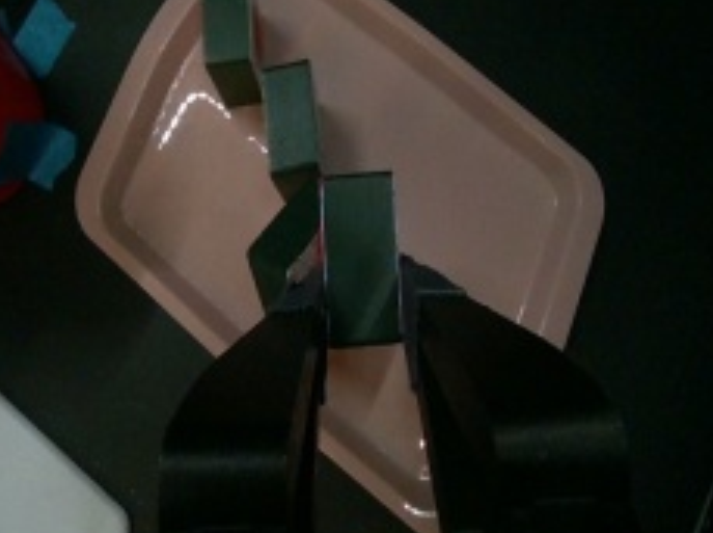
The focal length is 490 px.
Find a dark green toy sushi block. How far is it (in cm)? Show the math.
Pixel: (228, 20)
Opposite edges: (202, 36), (255, 32)
Span in the image = sqrt((255 - 202)^2 + (36 - 32)^2) = 53 px
Physical span: about 2.3 cm
Depth = focal length * physical span / span in the image = 490 * 2.3 / 53 = 21.3 cm
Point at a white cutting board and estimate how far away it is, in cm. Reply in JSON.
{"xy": [17, 518], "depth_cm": 22.1}
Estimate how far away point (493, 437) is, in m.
0.072
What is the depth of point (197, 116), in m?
0.247
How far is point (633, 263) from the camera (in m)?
0.234
